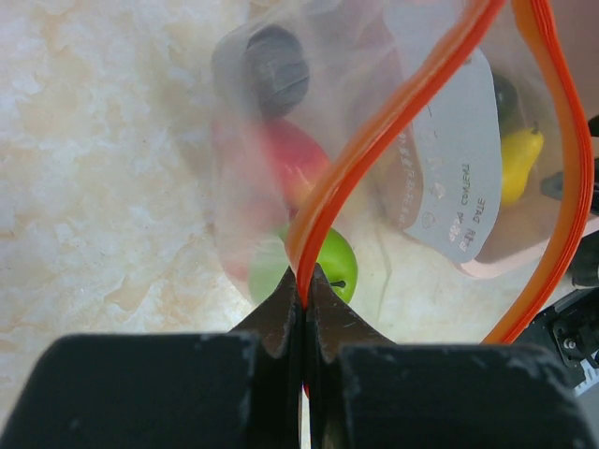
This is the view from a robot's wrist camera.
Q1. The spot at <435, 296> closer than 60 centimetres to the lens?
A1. yep

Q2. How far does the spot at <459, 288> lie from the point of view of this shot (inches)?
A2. Maybe 17.1 inches.

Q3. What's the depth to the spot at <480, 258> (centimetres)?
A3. Maybe 27.9 centimetres.

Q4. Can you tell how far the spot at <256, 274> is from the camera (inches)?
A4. 14.7 inches or so.

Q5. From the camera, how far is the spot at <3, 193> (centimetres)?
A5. 31.3 centimetres, roughly.

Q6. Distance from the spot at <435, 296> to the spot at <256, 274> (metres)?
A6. ~0.212 metres

